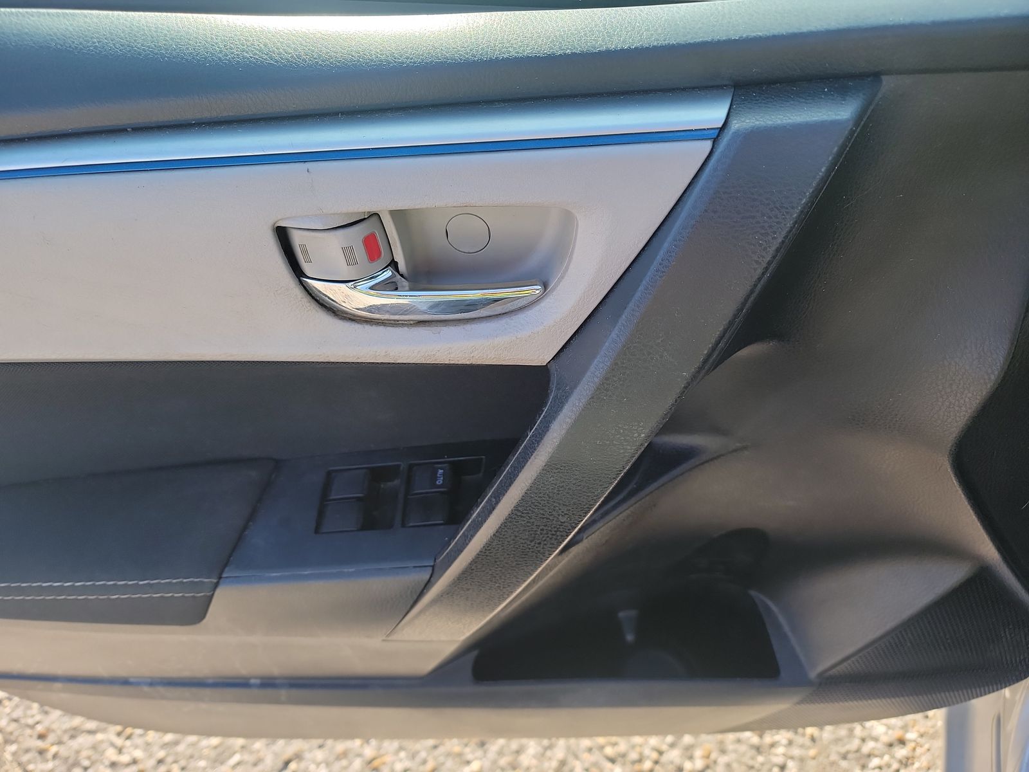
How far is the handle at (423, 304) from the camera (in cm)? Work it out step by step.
Edge pixels: (305, 290), (546, 290)
Physical size: about 12.9 cm
Apparent size = 546 - 305 = 241 px
Focal length: about 710 px
Depth = focal length * physical size / apparent size = 710 * 12.9 / 241 = 38.0 cm
